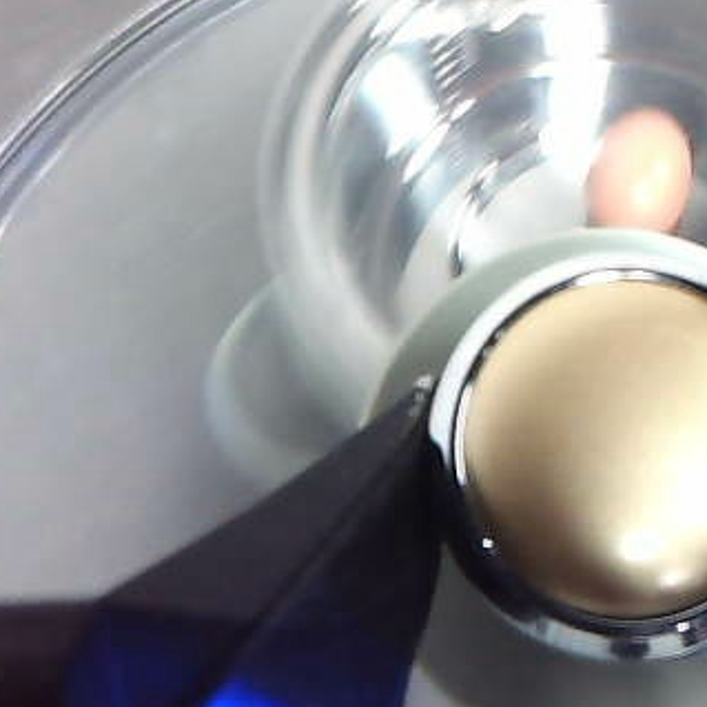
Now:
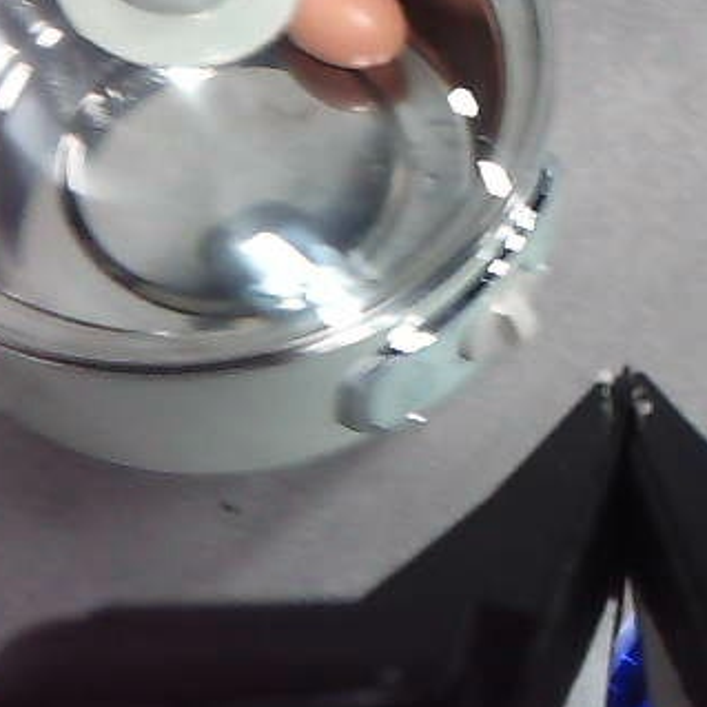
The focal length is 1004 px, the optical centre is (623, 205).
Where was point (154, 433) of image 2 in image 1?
hidden
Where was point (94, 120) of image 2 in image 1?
[486, 186]
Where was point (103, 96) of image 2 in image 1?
[497, 164]
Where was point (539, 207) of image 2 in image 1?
out of view
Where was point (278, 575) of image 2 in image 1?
hidden
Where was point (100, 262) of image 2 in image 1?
hidden
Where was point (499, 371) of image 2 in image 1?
out of view
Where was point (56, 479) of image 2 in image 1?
hidden
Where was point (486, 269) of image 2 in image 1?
out of view
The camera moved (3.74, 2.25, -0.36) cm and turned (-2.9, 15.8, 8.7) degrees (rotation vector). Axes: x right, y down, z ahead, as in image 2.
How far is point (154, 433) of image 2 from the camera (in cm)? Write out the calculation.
Same point in image 1: hidden, so can't triangulate
Estimated depth: about 33.4 cm
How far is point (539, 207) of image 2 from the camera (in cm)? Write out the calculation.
Same point in image 1: out of view, so can't triangulate
Estimated depth: about 37.3 cm
